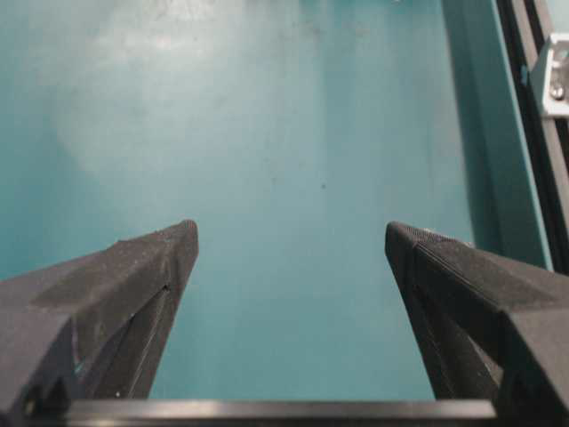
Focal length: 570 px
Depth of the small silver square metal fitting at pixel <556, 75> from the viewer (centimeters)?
approx. 27.6cm
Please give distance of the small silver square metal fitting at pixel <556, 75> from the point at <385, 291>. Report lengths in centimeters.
approx. 13.6cm
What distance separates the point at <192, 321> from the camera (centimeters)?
approx. 25.7cm
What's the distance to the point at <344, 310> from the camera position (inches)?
approx. 10.2in
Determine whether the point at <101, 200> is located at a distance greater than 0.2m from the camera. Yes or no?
yes
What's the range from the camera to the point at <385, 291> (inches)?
approx. 10.4in
